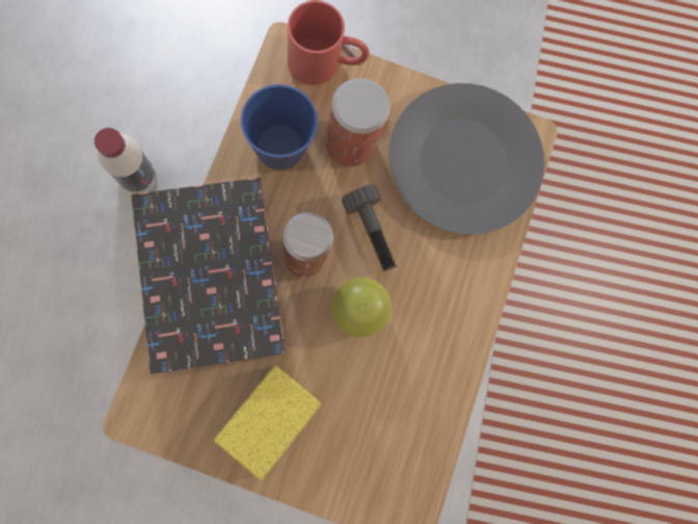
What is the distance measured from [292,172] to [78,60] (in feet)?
1.061

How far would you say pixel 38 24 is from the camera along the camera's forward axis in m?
0.742

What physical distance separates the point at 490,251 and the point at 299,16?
387 millimetres

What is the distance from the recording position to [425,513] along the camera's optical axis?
69.4 cm

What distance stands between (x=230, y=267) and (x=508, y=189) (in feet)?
1.244

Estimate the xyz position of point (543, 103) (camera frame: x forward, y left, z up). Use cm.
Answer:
(160.7, -53.7, 43.8)

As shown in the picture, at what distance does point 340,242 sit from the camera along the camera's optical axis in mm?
737

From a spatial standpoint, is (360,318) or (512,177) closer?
(360,318)

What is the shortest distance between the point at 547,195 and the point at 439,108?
89.5cm

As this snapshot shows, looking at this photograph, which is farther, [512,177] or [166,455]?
[512,177]

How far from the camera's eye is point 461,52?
80.1 cm

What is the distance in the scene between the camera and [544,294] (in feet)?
4.981

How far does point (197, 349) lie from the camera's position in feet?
2.076

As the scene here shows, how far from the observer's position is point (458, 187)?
0.762m

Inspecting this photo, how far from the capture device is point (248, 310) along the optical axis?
646 millimetres

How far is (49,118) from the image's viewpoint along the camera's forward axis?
72.3cm

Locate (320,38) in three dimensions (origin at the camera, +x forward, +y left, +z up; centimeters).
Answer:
(77.5, 3.9, 30.4)

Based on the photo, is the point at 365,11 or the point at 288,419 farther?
the point at 365,11

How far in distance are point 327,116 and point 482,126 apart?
0.209m

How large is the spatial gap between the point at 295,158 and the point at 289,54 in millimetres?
146

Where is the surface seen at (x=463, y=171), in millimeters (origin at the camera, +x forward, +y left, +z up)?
(767, -152, 121)
